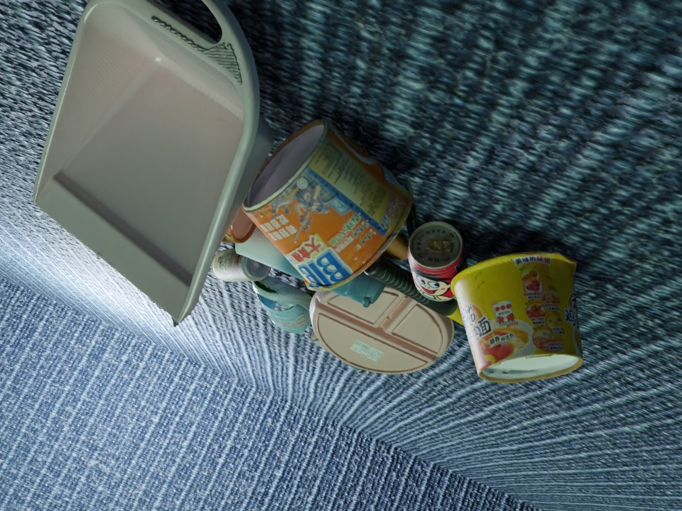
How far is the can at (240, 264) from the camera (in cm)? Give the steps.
Edge pixels: (215, 255), (263, 279)
Real size across the view: about 9.2 cm
Size in pixels = sqrt((263 - 215)^2 + (279 - 255)^2) = 54 px
Focal length: about 650 px
Distance from the camera = focal length * real size / size in pixels = 650 * 9.2 / 54 = 110.7 cm
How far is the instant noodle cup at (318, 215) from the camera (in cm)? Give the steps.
Edge pixels: (268, 159), (381, 256)
Real size across the view: about 14.9 cm
Size in pixels = sqrt((381 - 268)^2 + (256 - 159)^2) = 149 px
Distance from the camera = focal length * real size / size in pixels = 650 * 14.9 / 149 = 65.0 cm
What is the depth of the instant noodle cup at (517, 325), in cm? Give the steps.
Edge pixels: (461, 317), (577, 317)
Real size across the view: about 12.6 cm
Size in pixels = 577 - 461 = 116 px
Distance from the camera = focal length * real size / size in pixels = 650 * 12.6 / 116 = 70.6 cm
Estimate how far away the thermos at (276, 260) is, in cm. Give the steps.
Edge pixels: (245, 240), (378, 296)
Real size across the view: about 20.7 cm
Size in pixels = sqrt((378 - 245)^2 + (296 - 240)^2) = 144 px
Distance from the camera = focal length * real size / size in pixels = 650 * 20.7 / 144 = 93.4 cm
